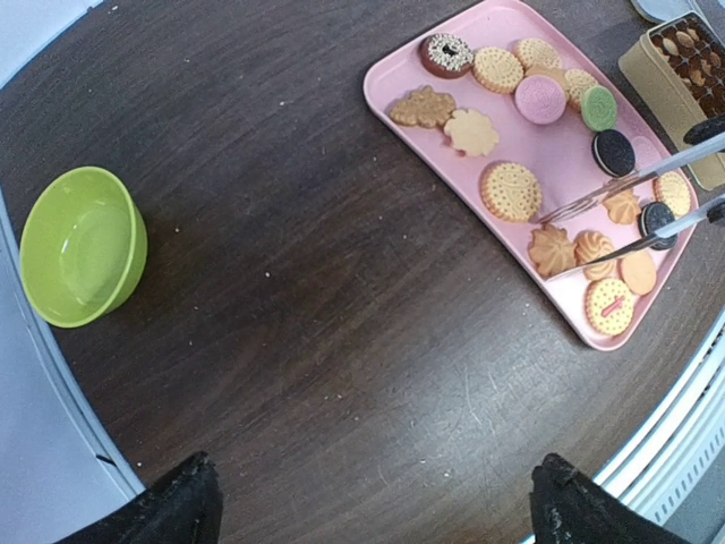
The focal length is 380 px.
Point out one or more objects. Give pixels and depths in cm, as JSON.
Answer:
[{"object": "green bowl", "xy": [79, 248], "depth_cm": 24.2}]

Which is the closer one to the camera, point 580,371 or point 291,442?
point 291,442

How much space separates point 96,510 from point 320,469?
0.650ft

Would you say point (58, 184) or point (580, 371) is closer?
point (58, 184)

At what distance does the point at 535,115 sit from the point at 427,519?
13.35 inches

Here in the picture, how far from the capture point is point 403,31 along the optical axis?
0.30m

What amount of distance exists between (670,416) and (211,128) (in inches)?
19.32

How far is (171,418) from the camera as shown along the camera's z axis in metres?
0.25

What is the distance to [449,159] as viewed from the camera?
0.919 ft

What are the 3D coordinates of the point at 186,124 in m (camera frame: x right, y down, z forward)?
(-0.155, -0.133, 0.273)

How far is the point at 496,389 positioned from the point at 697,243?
0.28m

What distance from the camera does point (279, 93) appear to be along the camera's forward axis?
281mm

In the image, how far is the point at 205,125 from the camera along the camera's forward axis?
27.4 centimetres

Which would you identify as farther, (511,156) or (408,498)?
(511,156)

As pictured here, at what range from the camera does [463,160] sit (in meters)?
0.28

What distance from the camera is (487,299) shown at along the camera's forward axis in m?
0.28

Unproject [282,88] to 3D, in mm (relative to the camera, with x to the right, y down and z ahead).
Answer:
(-74, -161, 282)

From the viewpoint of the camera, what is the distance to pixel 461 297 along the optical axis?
27.4 cm
